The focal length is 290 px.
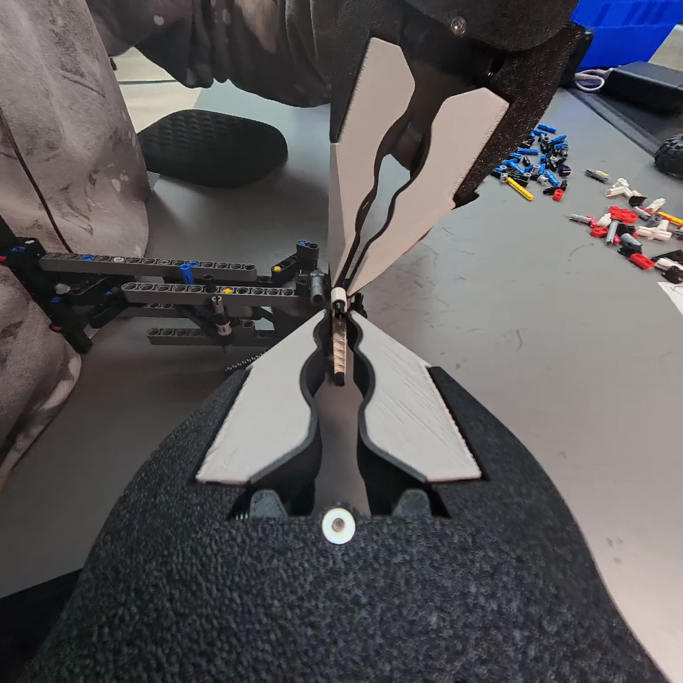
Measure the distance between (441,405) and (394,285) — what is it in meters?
0.168

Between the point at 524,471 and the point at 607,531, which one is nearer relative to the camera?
the point at 524,471

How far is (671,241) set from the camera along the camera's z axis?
261 millimetres

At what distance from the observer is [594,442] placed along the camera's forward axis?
16.8 centimetres

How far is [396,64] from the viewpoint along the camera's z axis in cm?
11.7

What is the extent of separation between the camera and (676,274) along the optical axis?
23.0 cm

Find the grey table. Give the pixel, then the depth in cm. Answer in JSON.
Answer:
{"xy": [517, 332], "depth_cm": 21.0}

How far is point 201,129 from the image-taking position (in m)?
0.346

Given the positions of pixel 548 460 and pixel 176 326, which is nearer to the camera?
pixel 548 460

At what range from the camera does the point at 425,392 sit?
8.6cm

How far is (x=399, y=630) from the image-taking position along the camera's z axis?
4.1 cm

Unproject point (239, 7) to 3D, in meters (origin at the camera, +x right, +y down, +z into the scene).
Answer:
(-0.082, -0.270, 0.232)

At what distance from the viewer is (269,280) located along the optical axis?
17.4 cm

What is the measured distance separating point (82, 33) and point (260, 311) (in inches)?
8.86

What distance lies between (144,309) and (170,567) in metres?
0.155

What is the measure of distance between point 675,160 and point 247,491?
50.0cm

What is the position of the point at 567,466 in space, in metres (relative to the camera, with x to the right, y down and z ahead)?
(0.128, 0.071, 0.161)

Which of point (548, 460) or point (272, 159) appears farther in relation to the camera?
point (272, 159)
